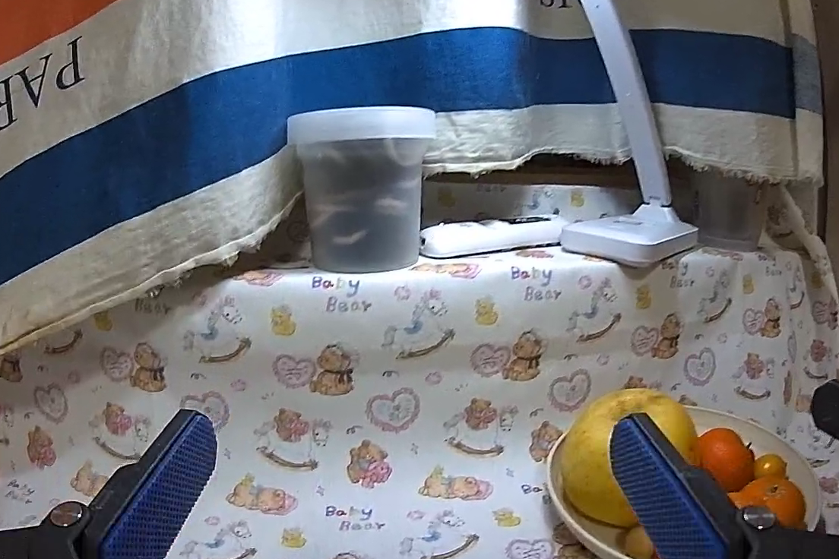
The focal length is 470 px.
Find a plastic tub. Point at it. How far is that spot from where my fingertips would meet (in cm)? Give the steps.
Where the fingertips would meet: at (408, 400), depth ≈ 13.1 cm
Plastic tub: at (359, 156), depth ≈ 28.4 cm
Forward = object depth - fingertip depth = 28.4 - 13.1 = 15.3 cm
Right of the fingertips ≈ -3.1 cm
Down from the fingertips ≈ -11.1 cm
Total distance = √(forward² + right² + down²) = √(15.3² + (-3.1)² + (-11.1)²) = 19.2 cm
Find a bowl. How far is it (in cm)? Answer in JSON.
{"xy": [761, 437], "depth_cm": 26.7}
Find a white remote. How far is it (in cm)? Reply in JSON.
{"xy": [460, 239], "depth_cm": 34.5}
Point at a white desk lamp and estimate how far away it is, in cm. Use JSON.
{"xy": [647, 235], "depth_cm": 31.9}
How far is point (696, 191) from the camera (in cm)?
38.4
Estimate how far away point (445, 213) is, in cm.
41.3
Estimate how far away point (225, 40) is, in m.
0.237
